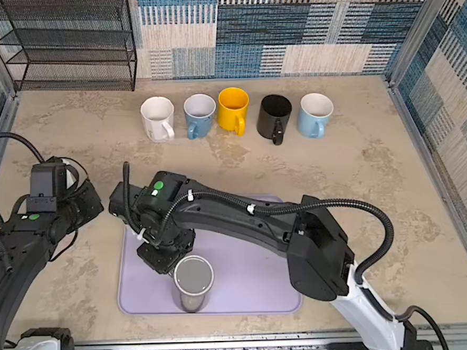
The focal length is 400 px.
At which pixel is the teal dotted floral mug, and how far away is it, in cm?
(199, 108), 107.0 cm
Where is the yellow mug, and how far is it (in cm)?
(232, 104), 104.7 cm
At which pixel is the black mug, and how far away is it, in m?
(274, 113), 1.024 m
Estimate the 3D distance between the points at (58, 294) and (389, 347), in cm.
62.7
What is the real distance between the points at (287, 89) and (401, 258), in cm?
54.3
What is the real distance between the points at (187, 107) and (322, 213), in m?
0.559
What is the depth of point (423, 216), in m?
0.948
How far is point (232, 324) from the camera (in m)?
0.806
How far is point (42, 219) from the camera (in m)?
0.617
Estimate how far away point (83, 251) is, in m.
0.900
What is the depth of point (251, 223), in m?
0.547
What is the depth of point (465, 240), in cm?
96.0
